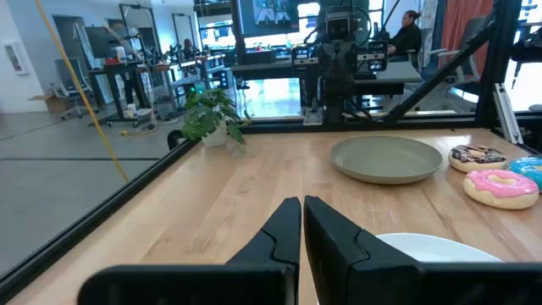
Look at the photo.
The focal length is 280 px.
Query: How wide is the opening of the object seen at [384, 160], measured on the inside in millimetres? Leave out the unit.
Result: 182
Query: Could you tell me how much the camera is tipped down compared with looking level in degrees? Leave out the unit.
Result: 22
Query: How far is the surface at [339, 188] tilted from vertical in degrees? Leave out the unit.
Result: 90
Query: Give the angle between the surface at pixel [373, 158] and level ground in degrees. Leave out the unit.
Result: 6
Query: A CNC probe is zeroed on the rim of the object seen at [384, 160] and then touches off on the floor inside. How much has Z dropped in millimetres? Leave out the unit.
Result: 23
